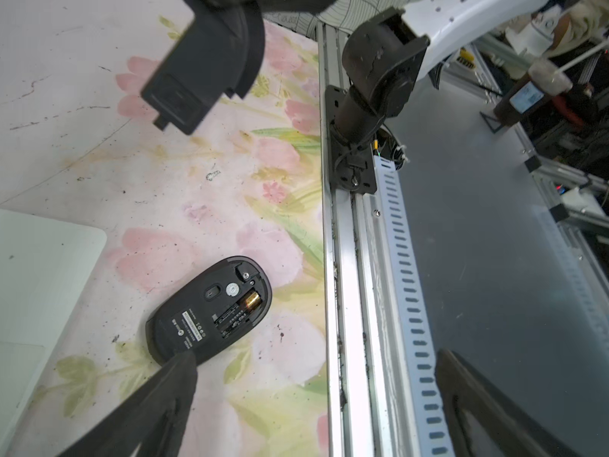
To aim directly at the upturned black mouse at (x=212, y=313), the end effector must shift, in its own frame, down.
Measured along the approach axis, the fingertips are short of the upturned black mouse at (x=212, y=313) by 8.9 cm.
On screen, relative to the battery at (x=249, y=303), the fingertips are lower.
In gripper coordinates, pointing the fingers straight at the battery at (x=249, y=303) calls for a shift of 5.7 cm left and 6.9 cm down.
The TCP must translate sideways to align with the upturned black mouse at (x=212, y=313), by 8.2 cm left.
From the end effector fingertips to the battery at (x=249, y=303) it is 13.7 cm.
